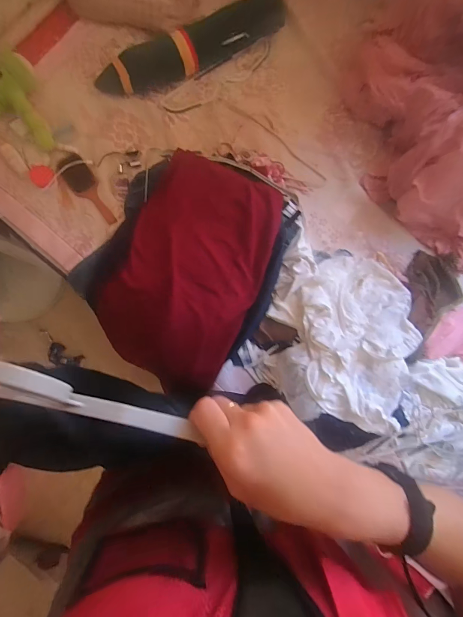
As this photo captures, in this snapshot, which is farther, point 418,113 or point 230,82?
point 230,82

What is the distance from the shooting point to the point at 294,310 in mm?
868

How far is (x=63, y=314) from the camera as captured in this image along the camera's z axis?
1.292m

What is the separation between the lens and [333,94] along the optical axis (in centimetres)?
95.5

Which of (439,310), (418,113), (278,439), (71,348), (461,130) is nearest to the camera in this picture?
(278,439)

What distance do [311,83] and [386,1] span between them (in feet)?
1.055

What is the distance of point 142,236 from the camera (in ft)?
2.668

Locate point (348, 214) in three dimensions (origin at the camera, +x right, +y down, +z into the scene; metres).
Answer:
(0.363, -0.294, 0.958)

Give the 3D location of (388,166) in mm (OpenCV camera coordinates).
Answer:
(477, -431, 937)

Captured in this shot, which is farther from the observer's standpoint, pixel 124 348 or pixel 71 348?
pixel 71 348

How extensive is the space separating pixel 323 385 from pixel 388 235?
503 millimetres

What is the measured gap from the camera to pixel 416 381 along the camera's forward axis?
0.901 metres

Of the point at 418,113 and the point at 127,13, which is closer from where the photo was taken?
the point at 418,113

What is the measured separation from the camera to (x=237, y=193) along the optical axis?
31.93 inches

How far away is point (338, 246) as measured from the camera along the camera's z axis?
3.142 feet

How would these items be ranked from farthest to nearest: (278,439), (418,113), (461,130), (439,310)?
(439,310) > (418,113) > (461,130) > (278,439)

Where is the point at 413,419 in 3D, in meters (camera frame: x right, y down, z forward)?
(0.536, 0.328, 0.907)

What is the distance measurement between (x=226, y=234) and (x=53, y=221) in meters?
0.516

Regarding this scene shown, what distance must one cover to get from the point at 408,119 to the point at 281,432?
99.1cm

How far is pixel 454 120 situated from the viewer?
2.454ft

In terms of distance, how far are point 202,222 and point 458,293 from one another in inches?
30.99

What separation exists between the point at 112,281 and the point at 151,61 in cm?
65.6

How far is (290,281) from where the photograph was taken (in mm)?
882
